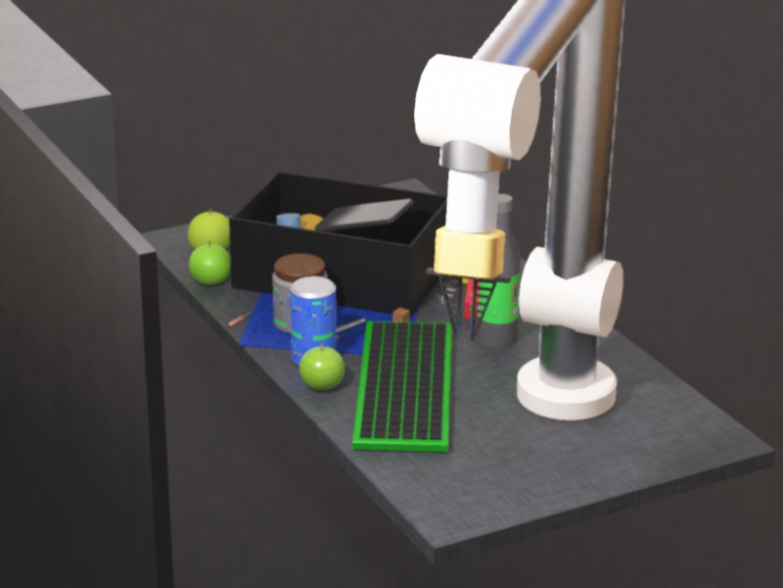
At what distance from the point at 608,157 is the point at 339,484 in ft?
4.535

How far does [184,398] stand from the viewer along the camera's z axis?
422.3 centimetres

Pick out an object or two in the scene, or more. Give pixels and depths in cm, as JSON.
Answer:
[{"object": "bottle", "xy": [504, 295], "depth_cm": 299.2}, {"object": "keyboard", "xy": [404, 387], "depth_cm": 288.7}]

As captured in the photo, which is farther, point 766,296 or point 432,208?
point 766,296

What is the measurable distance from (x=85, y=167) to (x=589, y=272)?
179.4 cm

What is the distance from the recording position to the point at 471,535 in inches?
101.45

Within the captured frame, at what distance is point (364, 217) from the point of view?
3162mm

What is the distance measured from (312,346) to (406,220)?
0.403 m

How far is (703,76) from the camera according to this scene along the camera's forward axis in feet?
19.502

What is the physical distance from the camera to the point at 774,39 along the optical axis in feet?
20.471

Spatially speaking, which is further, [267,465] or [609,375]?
[267,465]

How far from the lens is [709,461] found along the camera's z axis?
274.3cm

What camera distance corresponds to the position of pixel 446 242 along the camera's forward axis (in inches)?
93.86

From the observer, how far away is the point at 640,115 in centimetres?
566.9

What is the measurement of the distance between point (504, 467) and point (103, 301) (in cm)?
66.7

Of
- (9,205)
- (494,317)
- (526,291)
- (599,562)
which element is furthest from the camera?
(599,562)

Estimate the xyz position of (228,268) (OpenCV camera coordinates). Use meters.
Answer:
(-0.257, -0.041, 3.192)

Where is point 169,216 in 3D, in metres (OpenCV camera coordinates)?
(-0.552, -0.194, 5.042)
